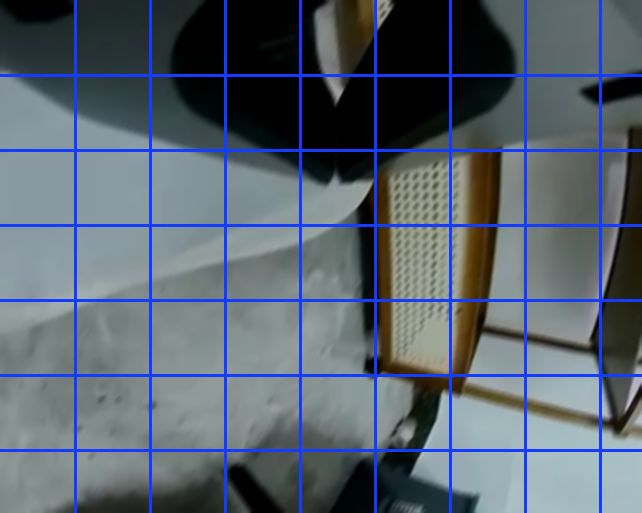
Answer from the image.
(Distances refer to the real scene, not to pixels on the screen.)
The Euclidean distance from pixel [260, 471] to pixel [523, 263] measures 67.2 centimetres.
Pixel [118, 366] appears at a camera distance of 18.0 centimetres.
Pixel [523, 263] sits 55.9 centimetres from the camera.
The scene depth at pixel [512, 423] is 65.7 centimetres.
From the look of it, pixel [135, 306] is 19.3 centimetres from the camera.
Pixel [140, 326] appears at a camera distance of 19.7 centimetres.
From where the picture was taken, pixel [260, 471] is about 30.4 centimetres away.
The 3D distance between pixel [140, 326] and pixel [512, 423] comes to 98.7 centimetres.
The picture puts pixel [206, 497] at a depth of 23.5 centimetres.
